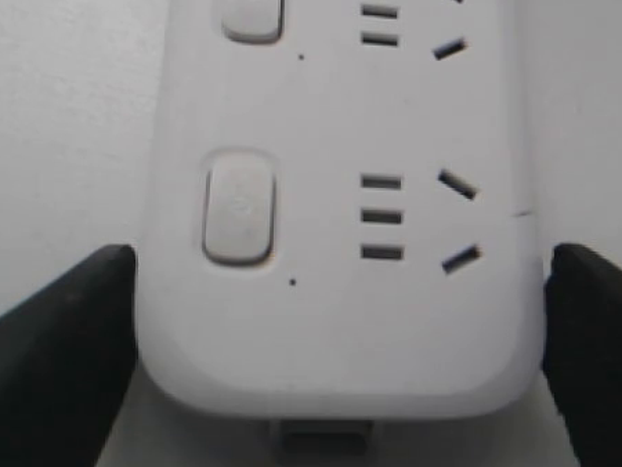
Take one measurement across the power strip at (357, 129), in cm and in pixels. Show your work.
Actual size ≈ 7.0 cm
Edge pixels: (156, 129), (524, 129)
Size in pixels = 524 − 156 = 368 px
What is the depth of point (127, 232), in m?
0.139
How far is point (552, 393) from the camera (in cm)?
8.2
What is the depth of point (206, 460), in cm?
12.6
